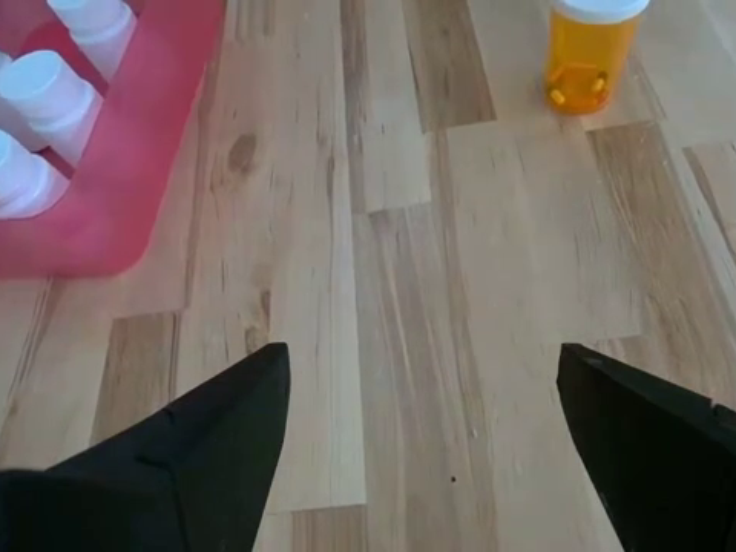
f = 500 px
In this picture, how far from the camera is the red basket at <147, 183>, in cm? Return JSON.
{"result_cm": 29}
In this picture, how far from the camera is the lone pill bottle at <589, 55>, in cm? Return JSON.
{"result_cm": 24}
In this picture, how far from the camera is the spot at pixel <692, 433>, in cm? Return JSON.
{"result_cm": 7}
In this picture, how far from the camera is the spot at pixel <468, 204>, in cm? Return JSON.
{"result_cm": 26}
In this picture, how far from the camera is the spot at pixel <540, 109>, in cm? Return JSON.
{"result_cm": 28}
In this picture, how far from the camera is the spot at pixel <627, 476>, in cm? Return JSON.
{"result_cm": 8}
